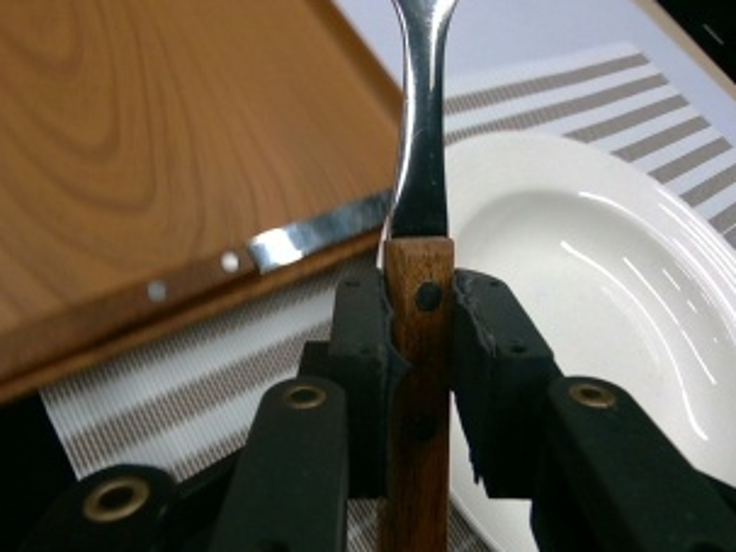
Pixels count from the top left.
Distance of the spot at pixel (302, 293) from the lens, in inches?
Approximately 8.3in.
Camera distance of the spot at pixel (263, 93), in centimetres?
About 25.2cm from the camera.
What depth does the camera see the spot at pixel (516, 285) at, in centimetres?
I'd say 23.9cm.
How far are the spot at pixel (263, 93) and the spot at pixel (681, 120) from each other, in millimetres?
It comes to 310mm.
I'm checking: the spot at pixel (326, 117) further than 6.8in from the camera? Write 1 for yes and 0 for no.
1
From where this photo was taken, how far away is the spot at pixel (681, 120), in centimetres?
About 38.3cm.
